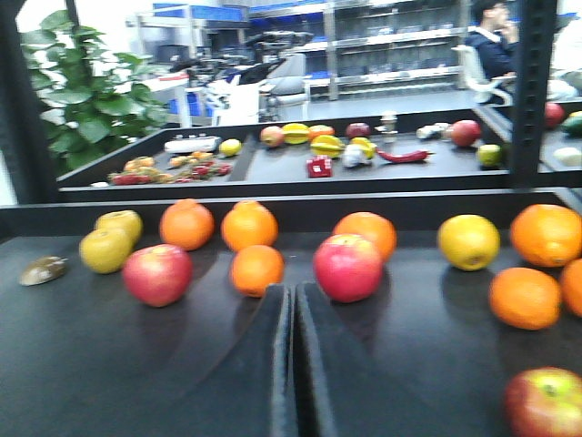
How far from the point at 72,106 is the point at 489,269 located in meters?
2.264

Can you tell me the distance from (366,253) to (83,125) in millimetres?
2028

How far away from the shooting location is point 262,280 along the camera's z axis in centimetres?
65.3

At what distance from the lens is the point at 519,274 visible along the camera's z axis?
0.553 m

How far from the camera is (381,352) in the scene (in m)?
0.545

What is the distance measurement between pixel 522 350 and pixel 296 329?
52.1 cm

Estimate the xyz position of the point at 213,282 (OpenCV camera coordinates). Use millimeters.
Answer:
(-125, 129, 749)

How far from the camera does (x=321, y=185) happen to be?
97.0 cm

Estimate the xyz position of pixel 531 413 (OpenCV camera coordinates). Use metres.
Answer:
(0.191, 0.164, 0.357)

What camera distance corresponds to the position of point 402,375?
507mm

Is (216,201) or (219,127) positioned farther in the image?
(219,127)

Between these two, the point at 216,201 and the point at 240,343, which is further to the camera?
the point at 216,201

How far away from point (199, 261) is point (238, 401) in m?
0.779

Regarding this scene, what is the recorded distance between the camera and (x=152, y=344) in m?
0.604

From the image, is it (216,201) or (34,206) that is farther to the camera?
(34,206)

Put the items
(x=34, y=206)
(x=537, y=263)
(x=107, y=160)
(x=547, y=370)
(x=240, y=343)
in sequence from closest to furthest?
(x=240, y=343) → (x=547, y=370) → (x=537, y=263) → (x=34, y=206) → (x=107, y=160)

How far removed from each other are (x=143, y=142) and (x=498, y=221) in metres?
1.217

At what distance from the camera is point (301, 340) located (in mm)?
98

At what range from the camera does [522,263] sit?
702mm

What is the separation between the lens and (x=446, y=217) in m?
0.835

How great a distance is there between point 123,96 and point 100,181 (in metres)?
1.170

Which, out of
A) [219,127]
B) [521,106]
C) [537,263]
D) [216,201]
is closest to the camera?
[537,263]

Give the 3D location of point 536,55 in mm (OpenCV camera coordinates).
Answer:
(404, -244, 739)
